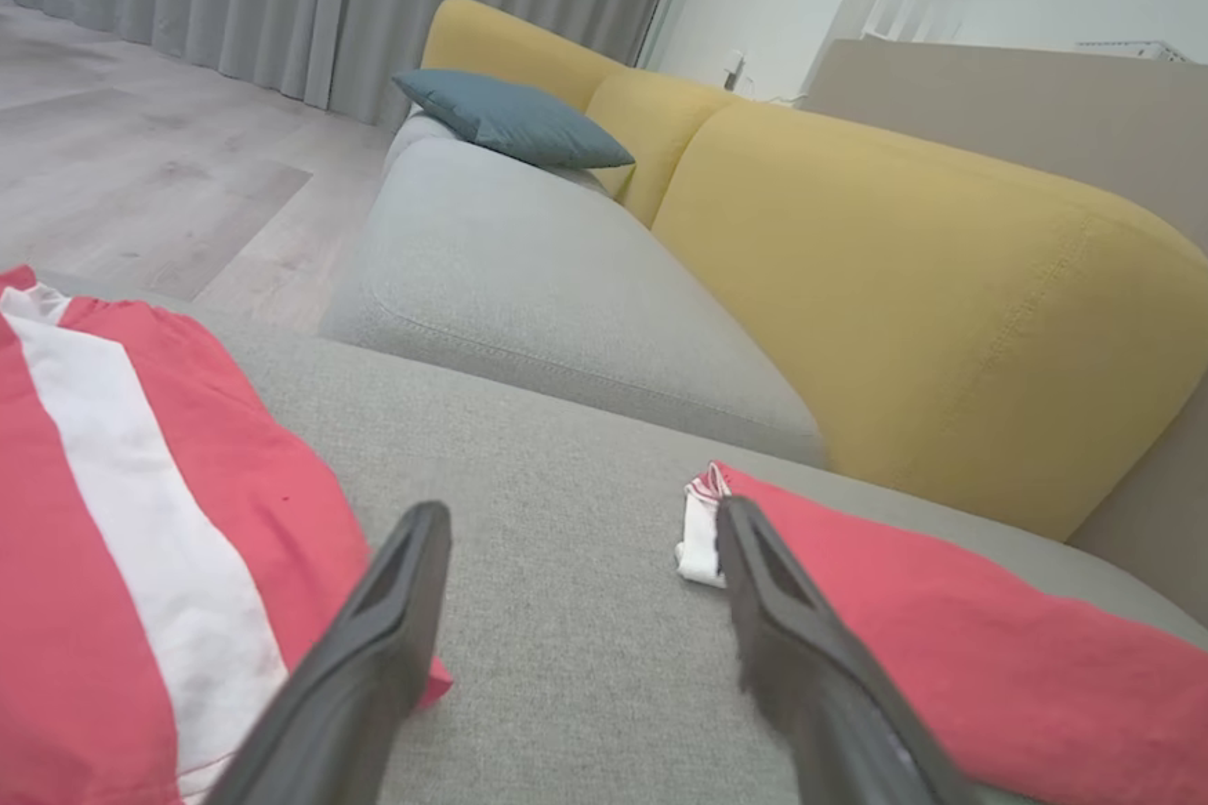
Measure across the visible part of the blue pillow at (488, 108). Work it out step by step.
Actual size ≈ 64.9 cm
Edge pixels: (396, 75), (632, 162)
Size in pixels = √((632 − 396)² + (162 − 75)²) = 252 px
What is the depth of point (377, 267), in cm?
69.3
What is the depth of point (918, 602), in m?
0.33
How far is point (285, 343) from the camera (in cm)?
42.2
